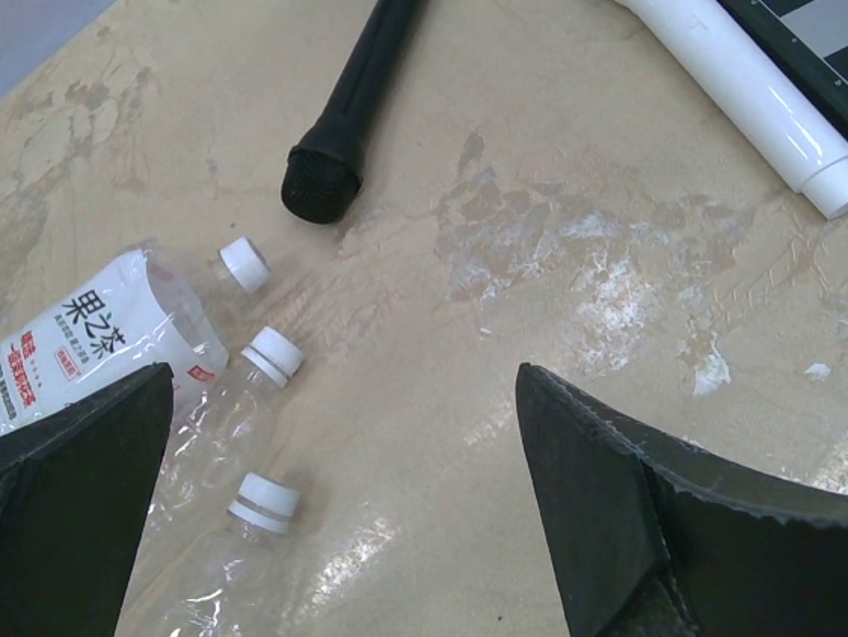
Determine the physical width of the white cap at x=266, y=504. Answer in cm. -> Approximately 3 cm.
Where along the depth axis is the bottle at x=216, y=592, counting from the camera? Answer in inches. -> It's 11 in away.
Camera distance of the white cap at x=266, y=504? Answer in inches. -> The depth is 11 in.
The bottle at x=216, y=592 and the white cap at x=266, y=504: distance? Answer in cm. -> Close to 5 cm.
